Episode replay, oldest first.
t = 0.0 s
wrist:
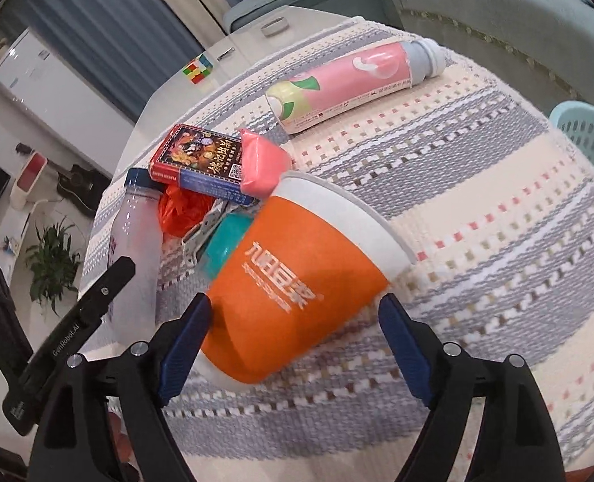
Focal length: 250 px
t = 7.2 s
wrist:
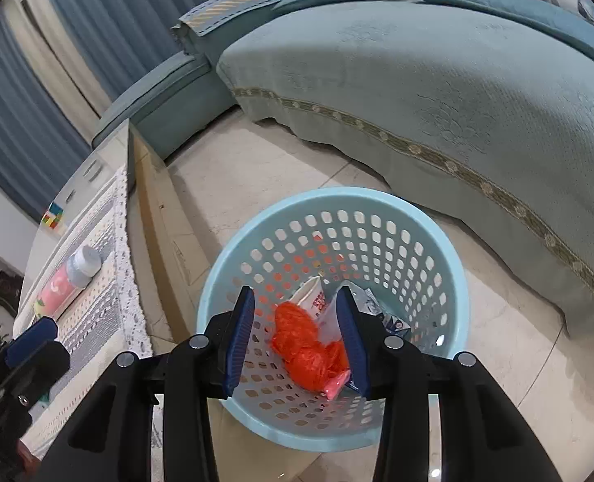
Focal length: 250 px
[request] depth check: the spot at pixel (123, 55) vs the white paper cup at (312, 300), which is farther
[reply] spot at pixel (123, 55)
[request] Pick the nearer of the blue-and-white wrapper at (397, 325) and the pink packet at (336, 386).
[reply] pink packet
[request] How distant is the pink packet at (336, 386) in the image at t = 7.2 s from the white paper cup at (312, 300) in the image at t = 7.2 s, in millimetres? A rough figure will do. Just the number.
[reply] 143
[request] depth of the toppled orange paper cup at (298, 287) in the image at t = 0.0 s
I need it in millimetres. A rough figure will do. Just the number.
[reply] 106
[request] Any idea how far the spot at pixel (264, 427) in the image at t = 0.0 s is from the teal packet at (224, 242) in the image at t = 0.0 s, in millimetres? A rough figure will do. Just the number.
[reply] 127
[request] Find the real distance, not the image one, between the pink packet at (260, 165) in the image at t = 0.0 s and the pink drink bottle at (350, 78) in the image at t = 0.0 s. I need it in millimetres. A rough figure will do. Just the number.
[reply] 105
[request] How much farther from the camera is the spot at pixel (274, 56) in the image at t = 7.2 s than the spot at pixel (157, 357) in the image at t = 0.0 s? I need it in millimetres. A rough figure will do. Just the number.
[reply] 496
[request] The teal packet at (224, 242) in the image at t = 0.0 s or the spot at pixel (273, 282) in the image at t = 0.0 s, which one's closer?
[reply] spot at pixel (273, 282) in the image at t = 0.0 s
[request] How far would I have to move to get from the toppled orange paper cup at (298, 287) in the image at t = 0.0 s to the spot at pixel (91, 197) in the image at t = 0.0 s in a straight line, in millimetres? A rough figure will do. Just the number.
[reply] 2105
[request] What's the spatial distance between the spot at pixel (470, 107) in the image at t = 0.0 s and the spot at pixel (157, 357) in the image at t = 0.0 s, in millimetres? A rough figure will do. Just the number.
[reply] 255
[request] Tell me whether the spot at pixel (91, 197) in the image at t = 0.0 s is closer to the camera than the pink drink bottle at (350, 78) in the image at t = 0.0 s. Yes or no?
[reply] No
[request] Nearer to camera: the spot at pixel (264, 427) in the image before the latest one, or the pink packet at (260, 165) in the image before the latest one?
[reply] spot at pixel (264, 427) in the image before the latest one
